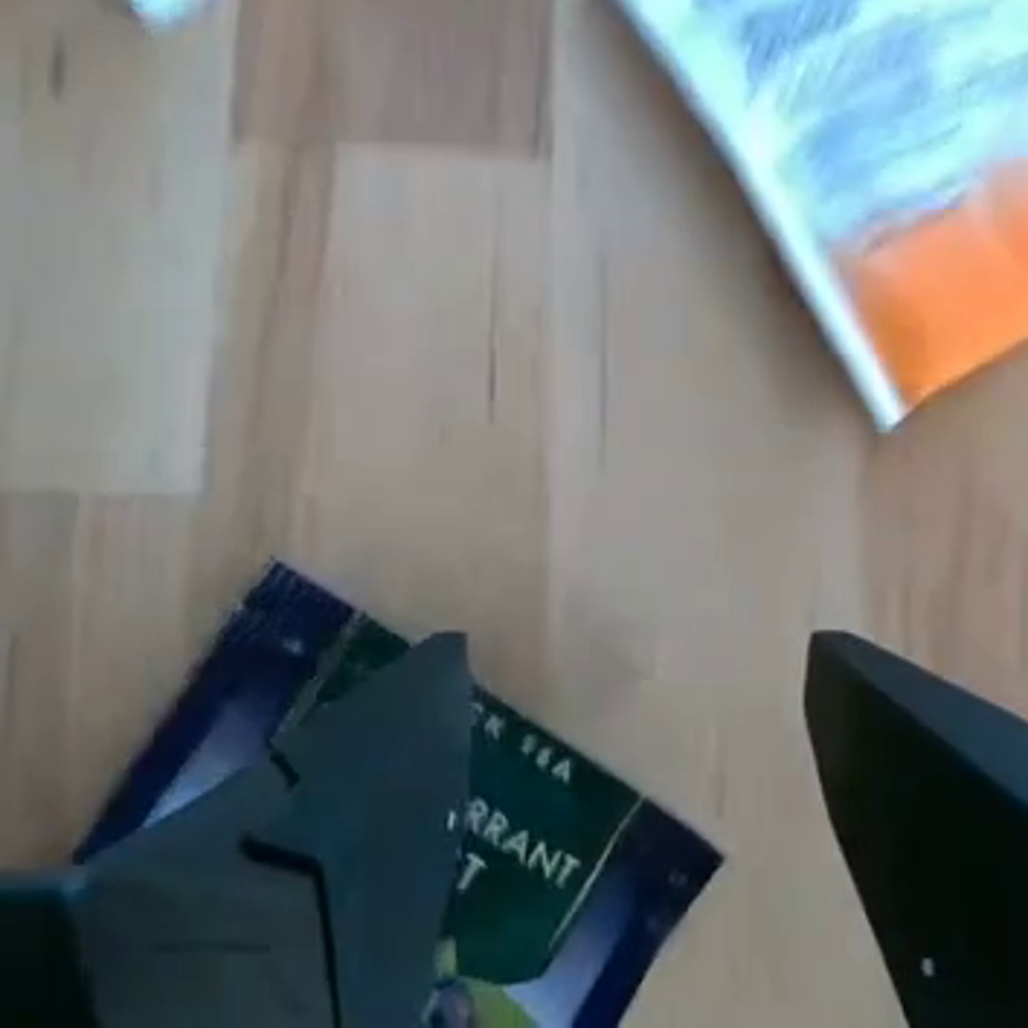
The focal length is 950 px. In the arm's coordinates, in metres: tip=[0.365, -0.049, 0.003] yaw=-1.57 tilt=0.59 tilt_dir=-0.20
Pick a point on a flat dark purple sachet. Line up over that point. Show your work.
Flat dark purple sachet: at (561, 866)
Spot straight below the gripper: (634, 674)
Offset right in the picture ≈ -0.009 m
Offset up in the picture ≈ -0.023 m
Picture right, in the arm's axes = (cos(yaw), sin(yaw)) = (cos(-1.57), sin(-1.57)) = (0.001, -1.000)
Picture up, in the arm's axes = (-sin(yaw), cos(yaw)) = (1.000, 0.001)
Move = offset right × picture right + offset up × picture up = -0.009 × (0.001, -1.000) + (-0.023) × (1.000, 0.001) = (-0.023, 0.009) m
Target = tip + move = (0.365, -0.049) + (-0.023, 0.009) = (0.342, -0.040) m
Length of the move = √((-0.023)² + 0.009²) = 0.025 m
Lined up before moving (within 0.02 m)? 0.025 ≥ 0.02, so no
